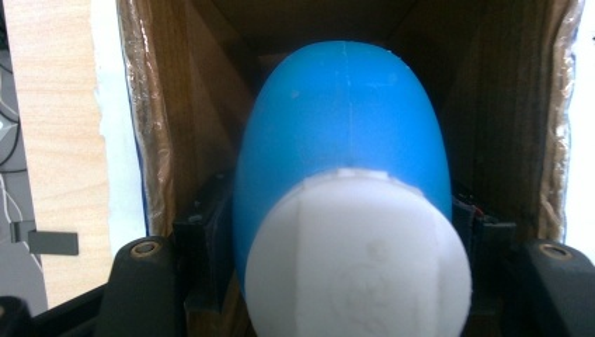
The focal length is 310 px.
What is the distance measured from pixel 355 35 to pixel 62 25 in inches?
9.59

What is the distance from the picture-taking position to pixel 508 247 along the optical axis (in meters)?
0.068

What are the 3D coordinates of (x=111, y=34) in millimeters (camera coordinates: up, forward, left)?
(105, 235, 145)

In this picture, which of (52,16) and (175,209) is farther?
(52,16)

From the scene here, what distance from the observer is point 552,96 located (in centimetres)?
6.8

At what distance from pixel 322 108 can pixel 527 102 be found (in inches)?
2.05

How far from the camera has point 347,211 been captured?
5.7 centimetres

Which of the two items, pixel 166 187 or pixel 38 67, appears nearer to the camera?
pixel 166 187

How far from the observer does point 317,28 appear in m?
0.165

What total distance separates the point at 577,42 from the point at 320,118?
59 millimetres

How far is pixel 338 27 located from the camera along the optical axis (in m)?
0.164

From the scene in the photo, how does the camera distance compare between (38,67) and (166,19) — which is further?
(38,67)

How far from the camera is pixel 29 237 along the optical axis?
279 millimetres

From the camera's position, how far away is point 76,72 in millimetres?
254

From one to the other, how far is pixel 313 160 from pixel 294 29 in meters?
0.122

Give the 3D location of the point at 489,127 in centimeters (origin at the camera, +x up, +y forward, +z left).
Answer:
(1.3, 9.1, -5.8)

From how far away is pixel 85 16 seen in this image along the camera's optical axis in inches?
9.76
